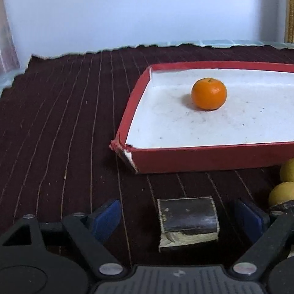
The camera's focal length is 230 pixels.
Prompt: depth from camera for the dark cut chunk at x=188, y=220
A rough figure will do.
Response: 11 cm

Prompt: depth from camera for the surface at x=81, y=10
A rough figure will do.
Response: 78 cm

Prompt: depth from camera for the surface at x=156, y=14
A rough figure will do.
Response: 76 cm

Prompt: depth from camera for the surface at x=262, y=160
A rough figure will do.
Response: 17 cm

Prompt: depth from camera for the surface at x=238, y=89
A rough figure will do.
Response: 29 cm

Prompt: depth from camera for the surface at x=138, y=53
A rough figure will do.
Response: 50 cm

